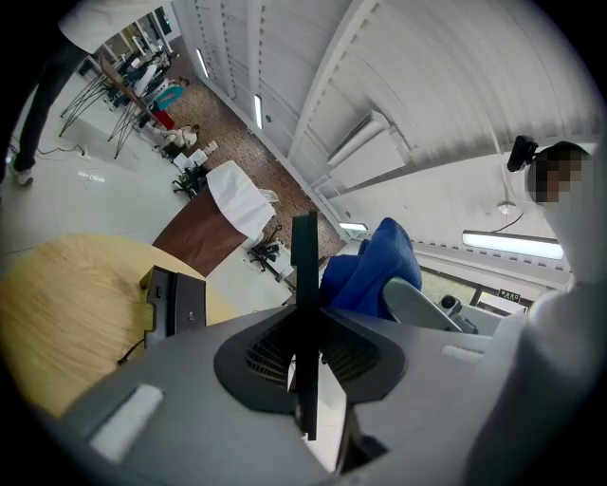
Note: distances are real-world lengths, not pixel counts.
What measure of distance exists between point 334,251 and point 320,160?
9.537 feet

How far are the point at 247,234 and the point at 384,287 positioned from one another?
2.703 feet

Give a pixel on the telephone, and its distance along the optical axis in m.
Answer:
(304, 276), 0.105 m

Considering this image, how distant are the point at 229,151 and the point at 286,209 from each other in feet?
8.344

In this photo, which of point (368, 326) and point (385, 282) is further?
point (385, 282)

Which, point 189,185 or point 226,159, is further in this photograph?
point 226,159

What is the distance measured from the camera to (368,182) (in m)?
2.530

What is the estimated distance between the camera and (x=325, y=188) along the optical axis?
3923 millimetres

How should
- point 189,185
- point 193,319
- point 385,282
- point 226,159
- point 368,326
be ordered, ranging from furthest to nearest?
1. point 226,159
2. point 189,185
3. point 193,319
4. point 385,282
5. point 368,326

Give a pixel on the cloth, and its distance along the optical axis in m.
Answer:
[375,266], 0.096 m

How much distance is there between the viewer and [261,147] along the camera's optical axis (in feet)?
12.877

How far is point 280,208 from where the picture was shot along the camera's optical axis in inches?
166.40

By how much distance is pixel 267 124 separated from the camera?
3.457m

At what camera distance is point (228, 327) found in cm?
6.5

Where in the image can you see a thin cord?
(136, 345)

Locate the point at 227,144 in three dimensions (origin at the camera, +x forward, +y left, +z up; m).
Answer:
(3.584, 2.374, 2.841)

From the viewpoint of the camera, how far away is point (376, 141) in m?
1.483

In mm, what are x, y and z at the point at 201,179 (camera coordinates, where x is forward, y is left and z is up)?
(2301, 2004, 1125)

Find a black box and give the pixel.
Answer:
(174, 305)

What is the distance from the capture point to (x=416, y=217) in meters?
2.200

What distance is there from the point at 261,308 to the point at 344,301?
2.443 metres
